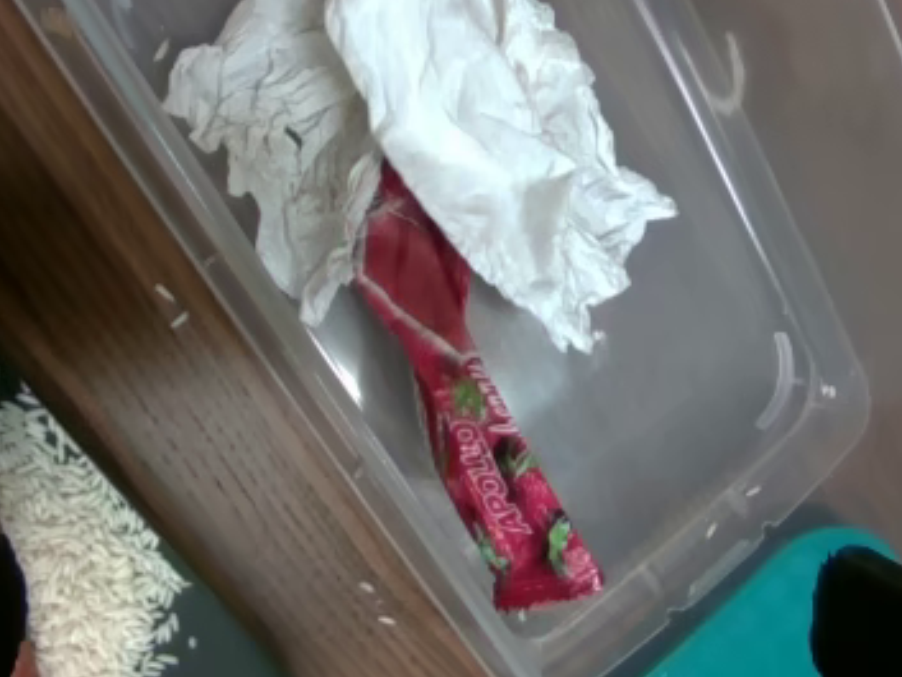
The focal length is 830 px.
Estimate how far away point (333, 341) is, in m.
0.261
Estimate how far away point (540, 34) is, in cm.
25.0
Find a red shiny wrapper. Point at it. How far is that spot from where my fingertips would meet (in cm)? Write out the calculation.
Where the fingertips would meet: pixel (418, 580), depth ≈ 9.5 cm
Red shiny wrapper: pixel (415, 272), depth ≈ 24.4 cm
Ahead = object depth - fingertip depth = 24.4 - 9.5 = 14.9 cm
Right of the fingertips ≈ -0.3 cm
Down from the fingertips ≈ -3.8 cm
Straight-line distance = √(ahead² + right² + down²) = √(14.9² + (-0.3)² + (-3.8)²) = 15.4 cm
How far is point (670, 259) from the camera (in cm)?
30.9
